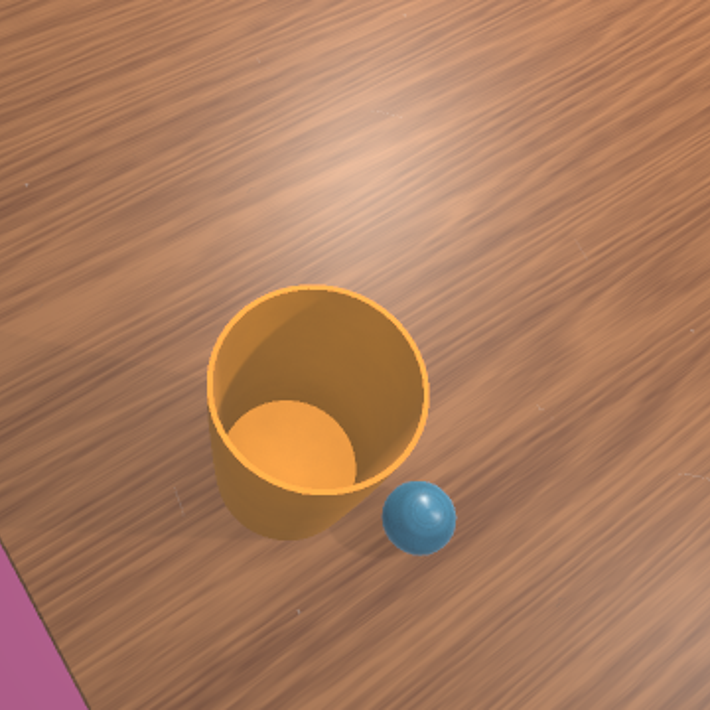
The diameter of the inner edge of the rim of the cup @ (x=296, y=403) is 93 mm.
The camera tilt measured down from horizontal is 65 degrees.
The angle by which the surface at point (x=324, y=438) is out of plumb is 90 degrees.
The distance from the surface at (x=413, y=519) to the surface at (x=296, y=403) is 104 mm.
